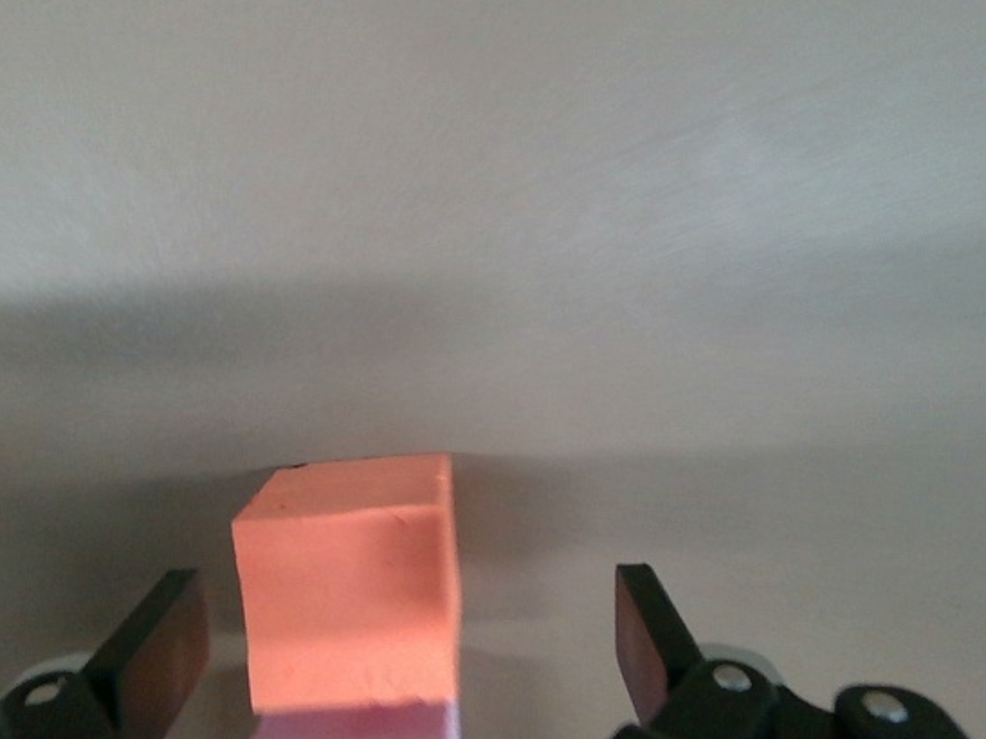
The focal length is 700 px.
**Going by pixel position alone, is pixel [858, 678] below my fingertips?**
Yes.

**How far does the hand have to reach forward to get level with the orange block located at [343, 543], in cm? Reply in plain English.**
3.4cm or so.

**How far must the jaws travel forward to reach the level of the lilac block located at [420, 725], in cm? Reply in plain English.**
Still 4.4cm.

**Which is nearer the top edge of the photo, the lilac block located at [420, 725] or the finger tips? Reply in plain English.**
The finger tips are closer to the top edge than the lilac block located at [420, 725].

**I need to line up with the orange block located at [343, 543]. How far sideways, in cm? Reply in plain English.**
It comes to 2.2cm to the left.

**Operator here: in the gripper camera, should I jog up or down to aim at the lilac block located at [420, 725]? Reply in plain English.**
Shift down.

